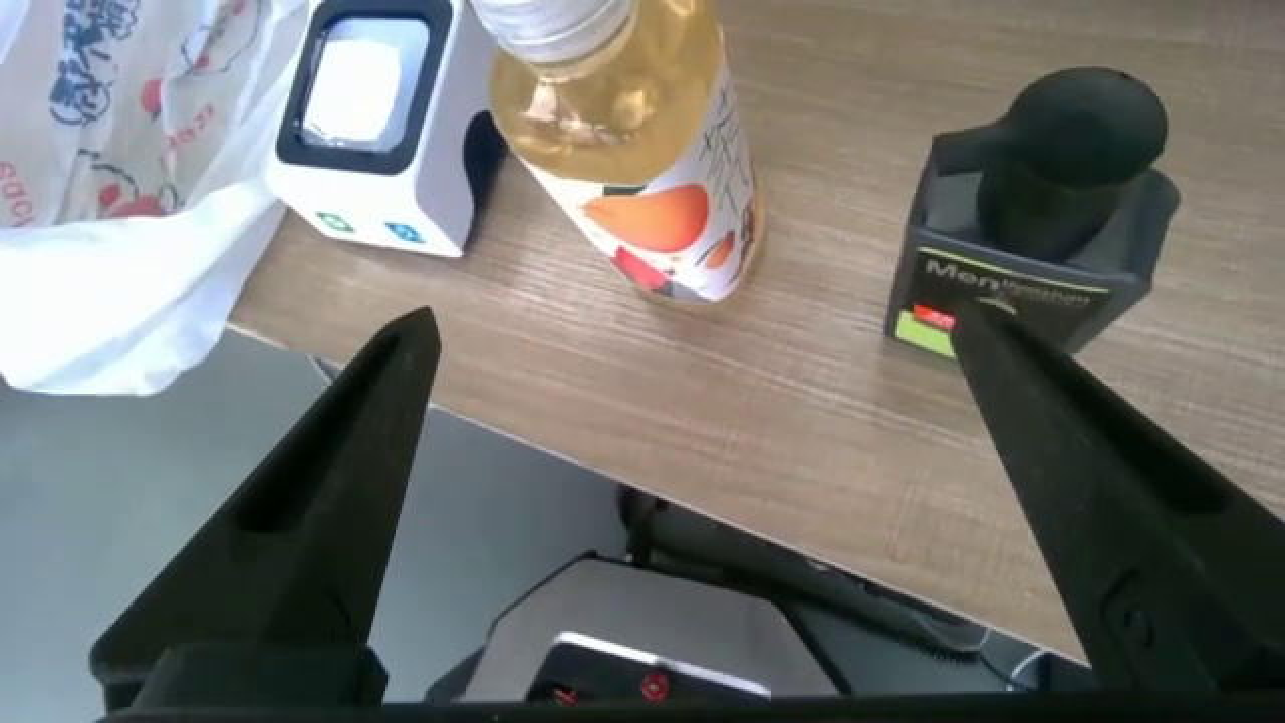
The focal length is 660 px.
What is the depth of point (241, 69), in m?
0.44
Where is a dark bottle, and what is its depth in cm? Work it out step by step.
Location: (1035, 211)
Edge pixels: (1003, 121), (1126, 201)
Apparent span = sqrt((1126 - 1003)**2 + (201 - 121)**2) = 147 px
True span ~ 3.2 cm
Depth = focal length * true span / apparent span = 660 * 3.2 / 147 = 14.4 cm
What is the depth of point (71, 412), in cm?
140.1
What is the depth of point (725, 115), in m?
0.20
